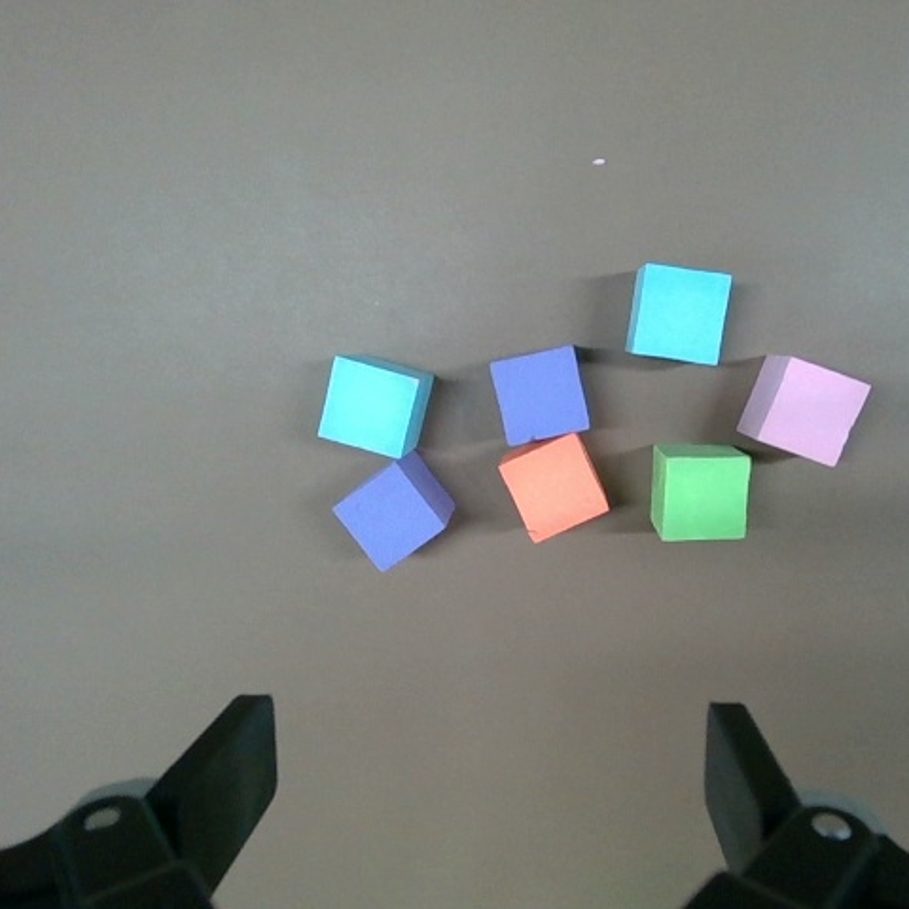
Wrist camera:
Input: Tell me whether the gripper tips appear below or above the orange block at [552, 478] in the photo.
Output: Below
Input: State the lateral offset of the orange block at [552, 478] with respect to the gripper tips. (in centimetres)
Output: 2 centimetres right
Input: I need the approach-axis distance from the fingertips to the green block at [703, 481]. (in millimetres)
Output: About 358 millimetres
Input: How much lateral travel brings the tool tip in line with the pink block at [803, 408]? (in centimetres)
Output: 19 centimetres right
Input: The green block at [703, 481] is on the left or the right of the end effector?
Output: Right
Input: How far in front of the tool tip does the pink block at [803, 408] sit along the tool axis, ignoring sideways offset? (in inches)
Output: About 14 inches
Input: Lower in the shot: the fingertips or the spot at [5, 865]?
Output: The spot at [5, 865]
